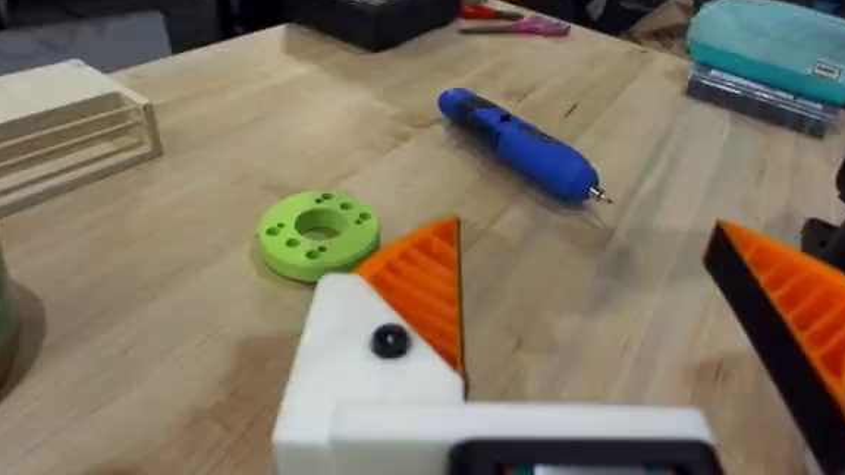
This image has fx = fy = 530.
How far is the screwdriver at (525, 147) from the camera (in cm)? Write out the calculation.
Actual size ≈ 4.3 cm
Edge pixels: (512, 167), (538, 130)
Size in the image = √((538 − 512)² + (167 − 130)²) = 45 px
Depth = focal length × actual size ÷ size in the image = 530 × 4.3 ÷ 45 = 50.6 cm
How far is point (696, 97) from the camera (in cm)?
76.0
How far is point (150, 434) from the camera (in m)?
0.279
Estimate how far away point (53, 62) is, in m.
1.271
